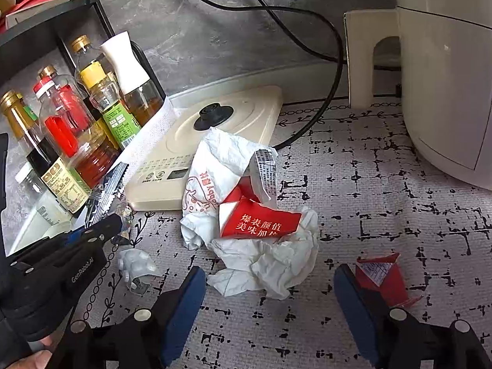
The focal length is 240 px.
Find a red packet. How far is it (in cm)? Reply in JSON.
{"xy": [252, 220], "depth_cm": 16.6}
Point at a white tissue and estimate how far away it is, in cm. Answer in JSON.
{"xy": [224, 155], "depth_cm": 19.1}
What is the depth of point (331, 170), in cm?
21.2
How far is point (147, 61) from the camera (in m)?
0.309
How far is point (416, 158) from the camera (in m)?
0.193
